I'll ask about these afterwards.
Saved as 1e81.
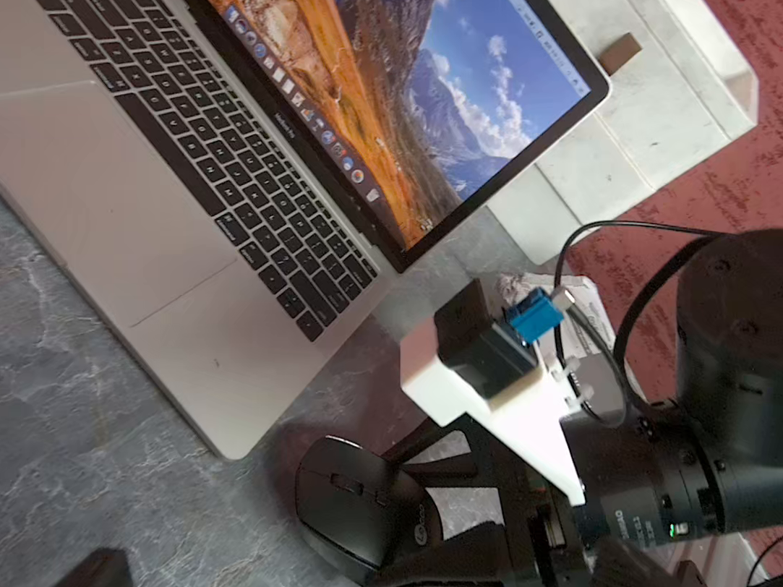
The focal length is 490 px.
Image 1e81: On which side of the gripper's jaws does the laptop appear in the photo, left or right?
left
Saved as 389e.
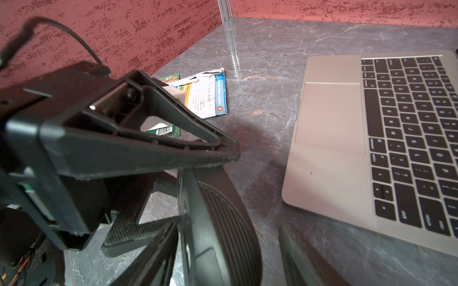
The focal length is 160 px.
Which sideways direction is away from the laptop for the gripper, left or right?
left
